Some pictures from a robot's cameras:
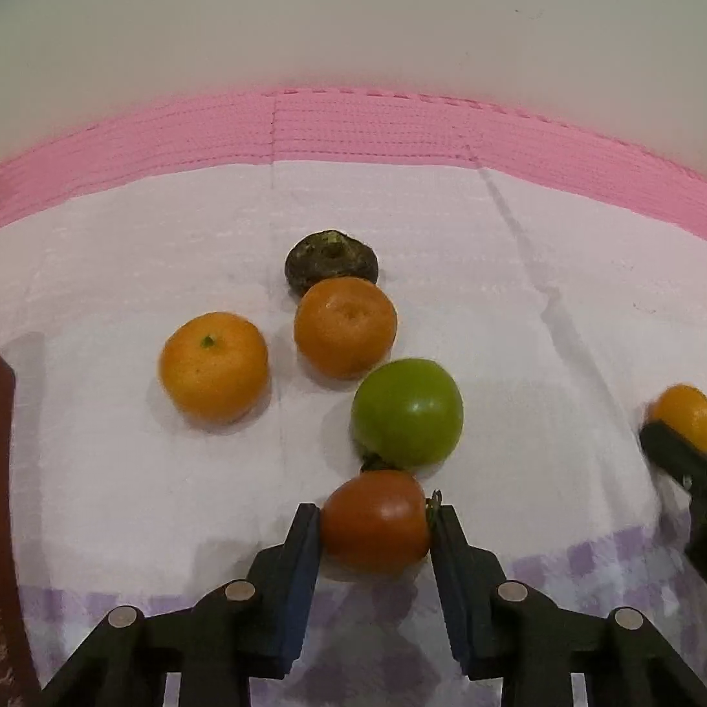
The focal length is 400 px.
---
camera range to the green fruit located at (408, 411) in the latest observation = 0.118 m
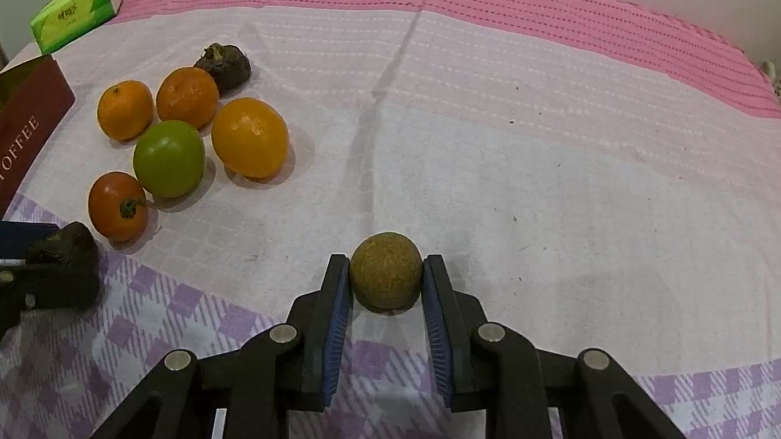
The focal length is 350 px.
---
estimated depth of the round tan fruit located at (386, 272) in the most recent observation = 0.108 m
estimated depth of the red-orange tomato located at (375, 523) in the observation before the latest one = 0.108 m
